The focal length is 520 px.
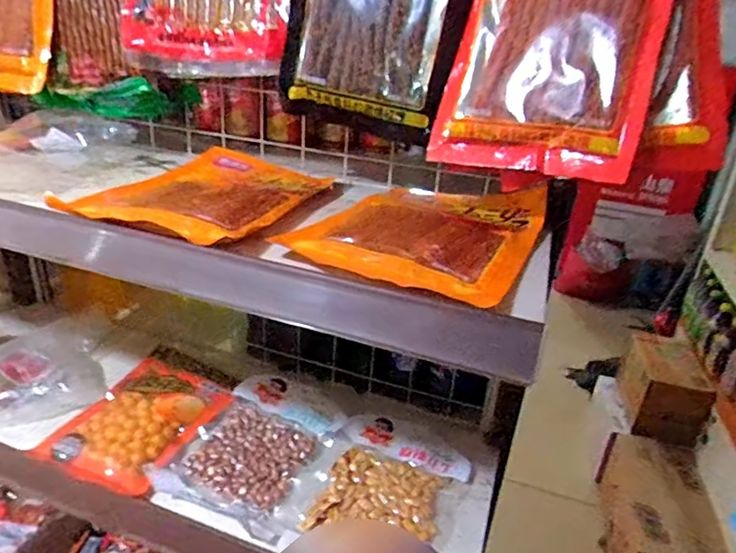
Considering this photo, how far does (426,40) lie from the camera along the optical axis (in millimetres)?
556

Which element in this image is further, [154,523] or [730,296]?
[730,296]

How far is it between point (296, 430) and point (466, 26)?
0.546m

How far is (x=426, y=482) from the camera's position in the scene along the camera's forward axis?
65.8 centimetres

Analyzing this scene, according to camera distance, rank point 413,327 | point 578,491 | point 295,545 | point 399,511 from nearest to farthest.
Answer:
1. point 413,327
2. point 295,545
3. point 399,511
4. point 578,491

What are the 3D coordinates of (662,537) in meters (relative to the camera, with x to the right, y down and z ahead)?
(0.854, 0.759, 1.512)

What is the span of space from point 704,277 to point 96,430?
6.771 ft

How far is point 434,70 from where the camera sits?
22.29 inches

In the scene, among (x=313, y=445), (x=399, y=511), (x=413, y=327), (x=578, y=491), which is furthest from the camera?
(x=578, y=491)

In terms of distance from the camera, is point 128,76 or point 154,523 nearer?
point 154,523

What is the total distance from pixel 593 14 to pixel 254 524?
2.074 ft

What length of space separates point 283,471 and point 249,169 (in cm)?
38.8

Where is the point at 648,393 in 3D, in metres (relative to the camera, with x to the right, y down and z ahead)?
(1.027, 0.429, 1.909)

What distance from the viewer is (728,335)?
1.793 meters

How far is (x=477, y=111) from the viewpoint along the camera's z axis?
516 mm

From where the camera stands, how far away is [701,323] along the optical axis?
1908 mm

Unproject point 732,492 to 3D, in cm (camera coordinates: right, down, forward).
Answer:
(91.2, 54.2, 130.4)

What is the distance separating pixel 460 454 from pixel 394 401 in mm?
166

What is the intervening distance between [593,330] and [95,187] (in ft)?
8.367

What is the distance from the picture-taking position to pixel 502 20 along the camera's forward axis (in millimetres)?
517

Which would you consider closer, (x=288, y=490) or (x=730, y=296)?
(x=288, y=490)

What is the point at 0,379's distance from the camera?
71.9 cm

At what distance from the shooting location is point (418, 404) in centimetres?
83.4
